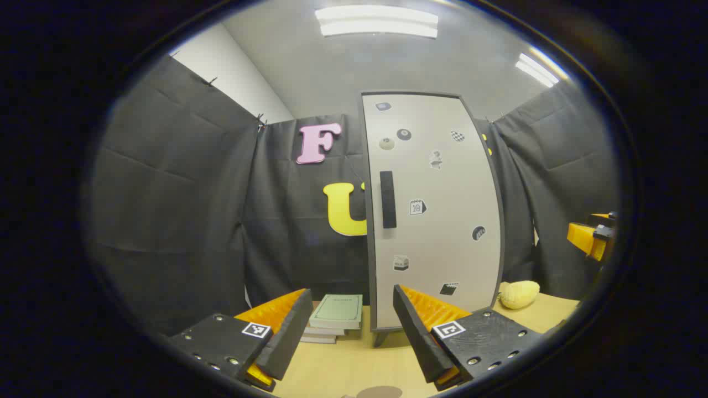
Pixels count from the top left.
Please compute the straight-line distance between the spot at (295, 130) and the spot at (307, 273). Report lengths in mm. Digits only.
1154
how far away is the spot at (295, 130) from the camera in this shot
Report lengths in mm. Digits only.
1201
Depth reading at the spot at (307, 273) (mm)? Digits only.
995
Please report the distance between the lens and the spot at (219, 184). Report lengths in mm. Digits only.
782
please estimate depth for the spot at (305, 100)
Report lengths in mm. Digits only.
2485
What's the distance from my viewpoint to the spot at (297, 272) (mm)? Digits only.
995
Can you tell how far the spot at (289, 251) is from the camera (mm)? Digits only.
1014
how far away is the spot at (297, 272) from the spot at (305, 100)
Report lengths in mm. Digits only.
2899
